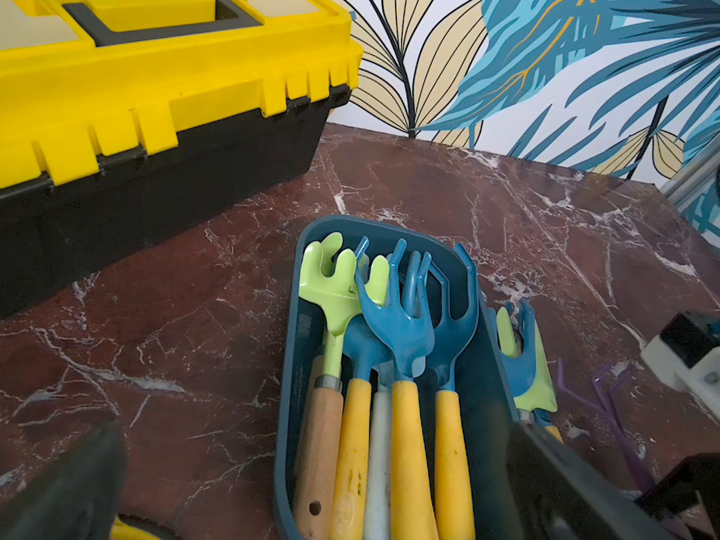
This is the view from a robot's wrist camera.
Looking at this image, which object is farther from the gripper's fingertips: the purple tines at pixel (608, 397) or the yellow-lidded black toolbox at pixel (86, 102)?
The purple tines.
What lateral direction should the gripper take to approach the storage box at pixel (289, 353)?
Left.
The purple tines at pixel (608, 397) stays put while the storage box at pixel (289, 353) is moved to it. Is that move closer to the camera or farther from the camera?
Farther.
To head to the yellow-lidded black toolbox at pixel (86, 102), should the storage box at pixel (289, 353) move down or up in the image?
Up.
